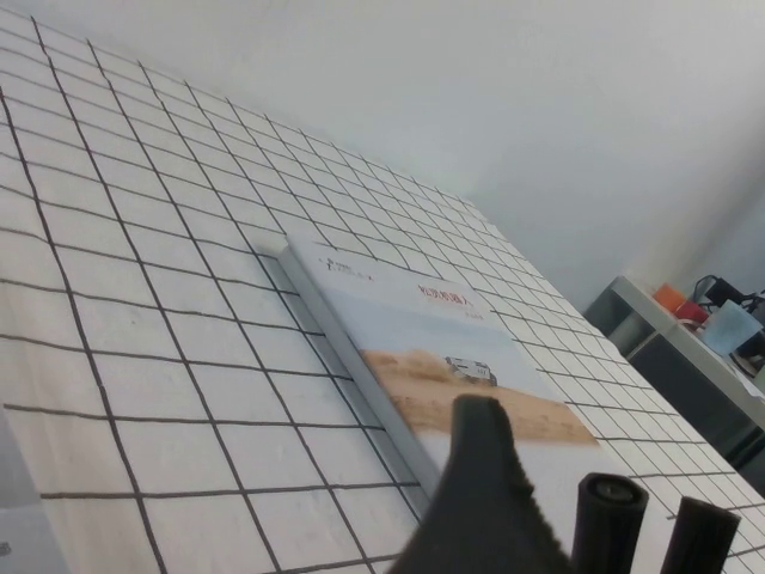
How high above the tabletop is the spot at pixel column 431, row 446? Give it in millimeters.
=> 17 millimeters
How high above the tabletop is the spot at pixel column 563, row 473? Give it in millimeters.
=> 17 millimeters
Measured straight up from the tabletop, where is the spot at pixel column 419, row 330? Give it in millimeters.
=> 17 millimeters
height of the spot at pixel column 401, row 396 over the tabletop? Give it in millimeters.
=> 18 millimeters
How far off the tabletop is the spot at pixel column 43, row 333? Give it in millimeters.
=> 0 millimeters
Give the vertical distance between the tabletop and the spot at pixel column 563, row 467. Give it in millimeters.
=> 17 millimeters
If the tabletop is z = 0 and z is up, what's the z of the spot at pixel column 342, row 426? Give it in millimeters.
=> 0 millimeters
